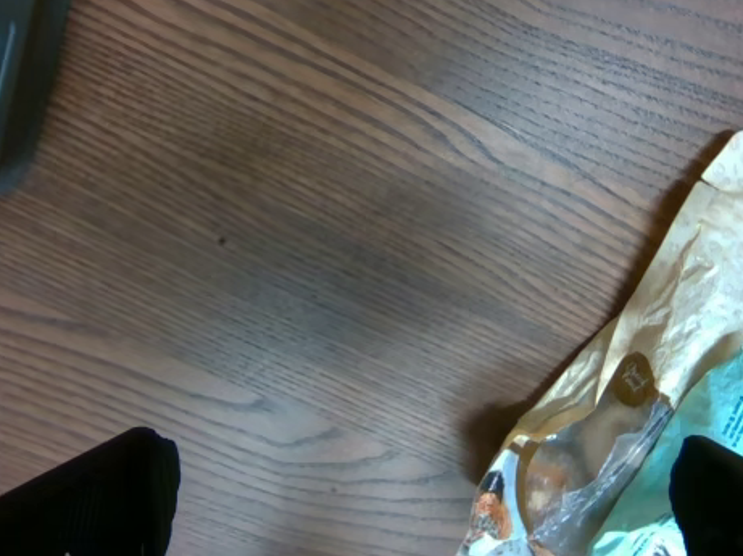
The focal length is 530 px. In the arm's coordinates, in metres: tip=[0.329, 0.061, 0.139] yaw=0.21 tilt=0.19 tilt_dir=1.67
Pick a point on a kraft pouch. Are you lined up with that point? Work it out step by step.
Kraft pouch: pixel (708, 305)
Spot straight below the gripper: (410, 264)
Offset right in the image ≈ 0.118 m
Offset up in the image ≈ -0.007 m
Image right, in the arm's axes = (cos(yaw), sin(yaw)) = (cos(0.21), sin(0.21)) = (0.978, 0.208)
Image up, in the arm's axes = (-sin(yaw), cos(yaw)) = (-0.208, 0.978)
Move = offset right · image right + offset up · image up = 0.118 · (0.978, 0.208) + (-0.007) · (-0.208, 0.978) = (0.117, 0.018) m
Goal = tip + move = (0.329, 0.061) + (0.117, 0.018) = (0.446, 0.079) m
Length of the move = √(0.117² + 0.018²) = 0.118 m
Lined up (within 0.02 m)? 0.118 ≥ 0.02, so no
